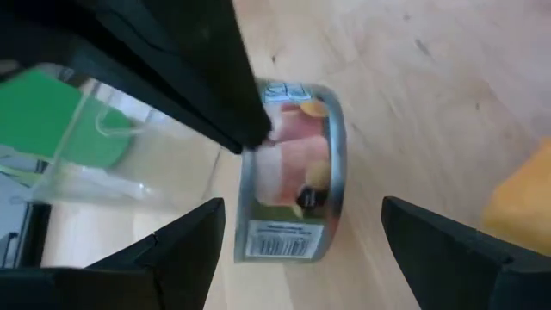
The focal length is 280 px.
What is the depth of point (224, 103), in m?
0.08
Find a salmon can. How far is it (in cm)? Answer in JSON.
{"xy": [294, 169], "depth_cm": 9.3}
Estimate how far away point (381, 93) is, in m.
0.17
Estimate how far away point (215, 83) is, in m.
0.07
